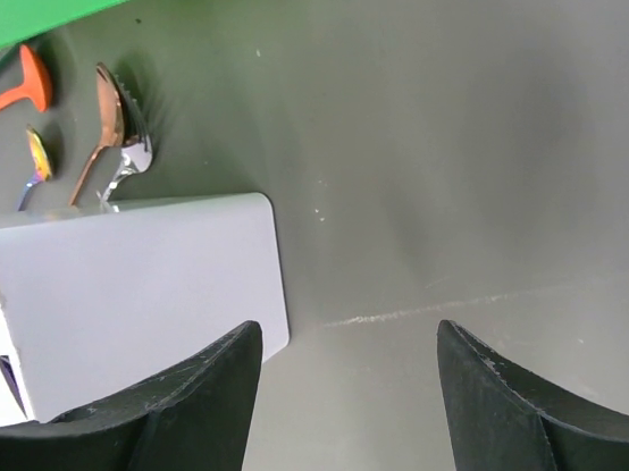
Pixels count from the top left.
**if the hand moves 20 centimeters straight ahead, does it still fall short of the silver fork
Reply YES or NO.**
NO

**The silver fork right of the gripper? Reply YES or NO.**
NO

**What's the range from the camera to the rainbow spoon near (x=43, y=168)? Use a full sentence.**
Judging by eye, the rainbow spoon near (x=43, y=168) is 32.0 centimeters from the camera.

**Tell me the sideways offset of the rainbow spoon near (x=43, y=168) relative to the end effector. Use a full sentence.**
Lining my fingers up with the rainbow spoon near (x=43, y=168) takes a sideways move of 22.6 centimeters left.

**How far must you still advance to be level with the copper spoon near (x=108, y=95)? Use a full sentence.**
Along the gripper's pointing direction, the copper spoon near (x=108, y=95) lies ahead of the fingertips by 16.8 centimeters.

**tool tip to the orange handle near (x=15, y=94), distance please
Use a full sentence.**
The straight-line distance between the gripper tips and the orange handle near (x=15, y=94) is 33.0 centimeters.

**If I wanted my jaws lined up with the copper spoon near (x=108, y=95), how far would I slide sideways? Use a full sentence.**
Measured left/right from the fingertips, the copper spoon near (x=108, y=95) sits 14.6 centimeters left.

